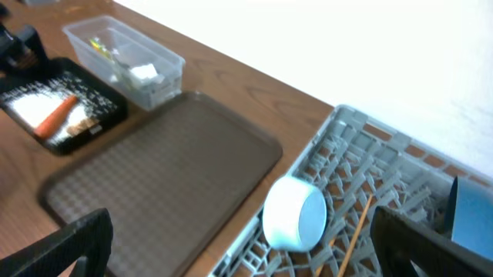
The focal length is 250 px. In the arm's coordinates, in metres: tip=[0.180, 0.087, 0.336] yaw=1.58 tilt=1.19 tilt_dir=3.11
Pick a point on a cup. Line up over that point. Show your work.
Cup: at (295, 206)
Going straight down, the gripper lands: below the picture
Offset right in the picture: about 0.095 m
Offset up in the picture: about 0.130 m
Picture right, in the arm's axes = (cos(yaw), sin(yaw)) = (cos(1.58), sin(1.58)) = (-0.009, 1.000)
Picture up, in the arm's axes = (-sin(yaw), cos(yaw)) = (-1.000, -0.009)
Move = offset right * picture right + offset up * picture up = 0.095 * (-0.009, 1.000) + 0.130 * (-1.000, -0.009) = (-0.131, 0.094) m
Target = tip + move = (0.180, 0.087) + (-0.131, 0.094) = (0.049, 0.181) m
Length of the move = sqrt((-0.131)^2 + 0.094^2) = 0.161 m
Already lined up (within 0.02 m)? 0.161 >= 0.02, so no
